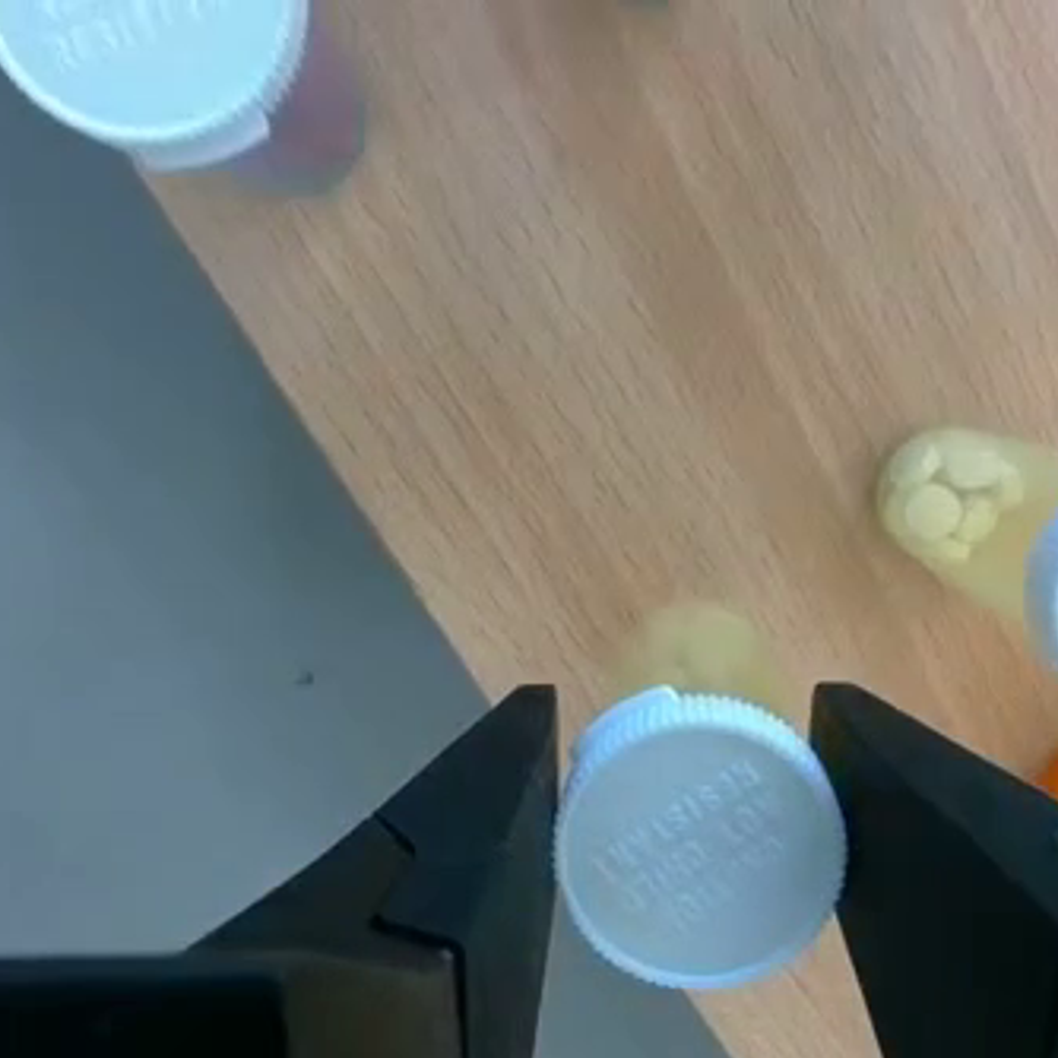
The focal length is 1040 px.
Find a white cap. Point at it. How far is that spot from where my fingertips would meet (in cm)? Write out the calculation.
Where the fingertips would meet: at (710, 745), depth ≈ 10.9 cm
White cap: at (698, 828), depth ≈ 9.5 cm
Forward = object depth - fingertip depth = 9.5 - 10.9 = -1.4 cm
Right of the fingertips ≈ -0.2 cm
Down from the fingertips ≈ 0.5 cm
Total distance = √(forward² + right² + down²) = √((-1.4)² + (-0.2)² + 0.5²) = 1.5 cm
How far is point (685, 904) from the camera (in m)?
0.096
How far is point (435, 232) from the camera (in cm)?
14.9
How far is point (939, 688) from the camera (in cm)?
17.4
